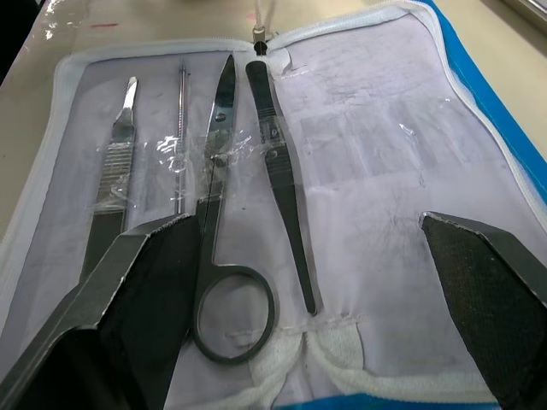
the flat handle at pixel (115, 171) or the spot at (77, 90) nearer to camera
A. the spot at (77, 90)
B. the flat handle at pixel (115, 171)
B
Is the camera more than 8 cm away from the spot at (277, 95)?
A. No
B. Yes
B
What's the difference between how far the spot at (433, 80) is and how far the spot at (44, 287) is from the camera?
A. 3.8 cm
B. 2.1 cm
A
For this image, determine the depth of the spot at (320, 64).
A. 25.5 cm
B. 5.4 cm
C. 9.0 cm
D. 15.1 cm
D
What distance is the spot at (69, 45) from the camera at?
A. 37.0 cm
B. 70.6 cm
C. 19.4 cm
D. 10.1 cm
C
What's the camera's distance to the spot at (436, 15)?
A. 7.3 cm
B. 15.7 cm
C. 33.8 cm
B
